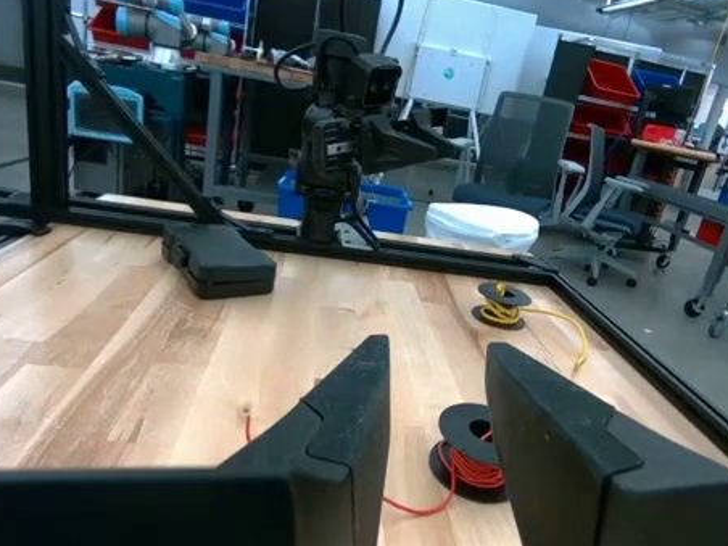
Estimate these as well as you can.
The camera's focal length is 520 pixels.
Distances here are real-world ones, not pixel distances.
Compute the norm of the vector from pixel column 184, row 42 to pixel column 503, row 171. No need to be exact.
183 cm.
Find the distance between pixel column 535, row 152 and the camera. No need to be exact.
297 cm.
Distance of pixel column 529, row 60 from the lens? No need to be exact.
474 cm.
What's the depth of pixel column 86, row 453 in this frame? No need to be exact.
34 cm.
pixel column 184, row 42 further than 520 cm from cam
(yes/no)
No.
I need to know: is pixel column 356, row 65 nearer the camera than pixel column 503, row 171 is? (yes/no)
Yes.
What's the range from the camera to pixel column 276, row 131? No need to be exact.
342 cm.
